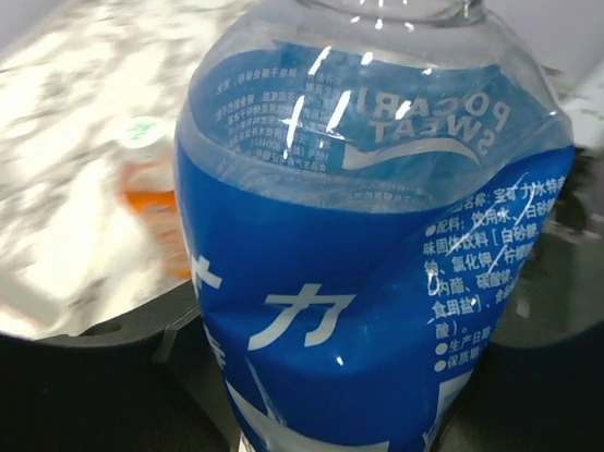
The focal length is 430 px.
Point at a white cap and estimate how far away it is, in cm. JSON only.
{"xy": [144, 141], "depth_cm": 30.9}
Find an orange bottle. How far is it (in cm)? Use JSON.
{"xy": [146, 182], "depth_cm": 33.8}
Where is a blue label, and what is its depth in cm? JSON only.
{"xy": [352, 315], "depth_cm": 6.4}
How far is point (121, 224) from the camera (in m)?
0.508
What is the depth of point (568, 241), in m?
0.582
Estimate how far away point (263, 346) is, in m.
0.063
